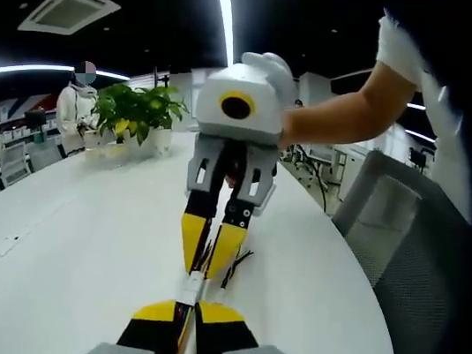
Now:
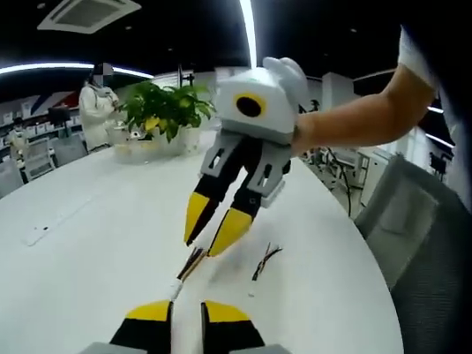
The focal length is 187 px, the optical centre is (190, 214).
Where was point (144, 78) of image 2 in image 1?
[120, 80]
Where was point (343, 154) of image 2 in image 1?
[320, 152]
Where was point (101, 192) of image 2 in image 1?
[71, 198]
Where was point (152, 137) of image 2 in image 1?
[123, 140]
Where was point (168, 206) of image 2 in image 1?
[135, 210]
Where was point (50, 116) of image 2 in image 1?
[27, 120]
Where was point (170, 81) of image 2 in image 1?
[145, 83]
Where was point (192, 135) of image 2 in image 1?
[164, 137]
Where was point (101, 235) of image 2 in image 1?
[69, 243]
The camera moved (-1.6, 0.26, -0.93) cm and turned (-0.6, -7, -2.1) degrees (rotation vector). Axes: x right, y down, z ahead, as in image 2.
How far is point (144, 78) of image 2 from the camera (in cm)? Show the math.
In image 1: (120, 80)
Lens distortion: too large to triangulate
Depth ≈ 444.5 cm
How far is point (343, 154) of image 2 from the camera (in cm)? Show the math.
In image 1: (320, 152)
Lens distortion: too large to triangulate
Depth ≈ 209.2 cm
